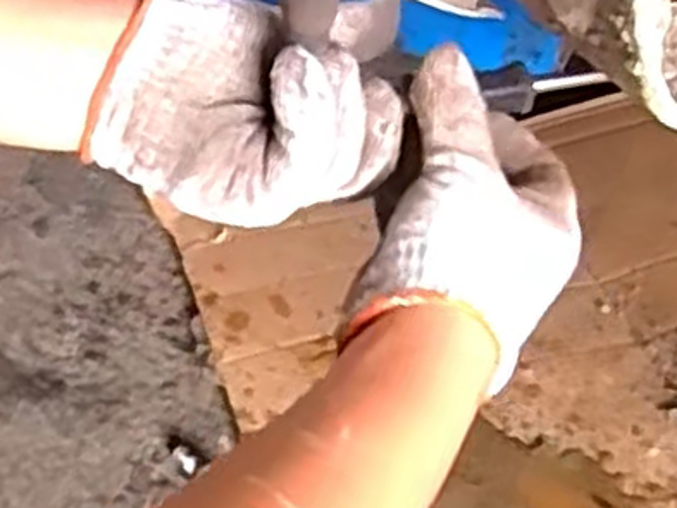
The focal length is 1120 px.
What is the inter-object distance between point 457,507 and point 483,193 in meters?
0.328

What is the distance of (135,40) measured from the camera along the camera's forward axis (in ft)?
1.302

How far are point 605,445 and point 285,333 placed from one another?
0.238 metres

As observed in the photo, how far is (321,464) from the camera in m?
0.357

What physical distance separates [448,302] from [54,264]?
0.565 m

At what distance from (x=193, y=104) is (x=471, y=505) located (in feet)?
1.301

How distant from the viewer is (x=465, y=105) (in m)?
0.441

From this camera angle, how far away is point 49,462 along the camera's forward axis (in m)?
0.755

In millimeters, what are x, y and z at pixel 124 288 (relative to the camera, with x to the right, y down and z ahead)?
(-165, 25, 880)

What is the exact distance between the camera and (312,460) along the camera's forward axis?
359 mm

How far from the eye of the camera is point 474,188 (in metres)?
0.426

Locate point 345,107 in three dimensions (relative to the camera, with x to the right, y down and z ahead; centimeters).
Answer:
(0.3, -5.3, 40.2)

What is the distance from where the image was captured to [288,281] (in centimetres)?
86.6

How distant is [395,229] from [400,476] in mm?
104

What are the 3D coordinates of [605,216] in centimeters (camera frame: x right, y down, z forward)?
(22.4, -3.2, 92.5)

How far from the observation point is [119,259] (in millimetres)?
904

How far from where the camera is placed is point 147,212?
0.951 meters
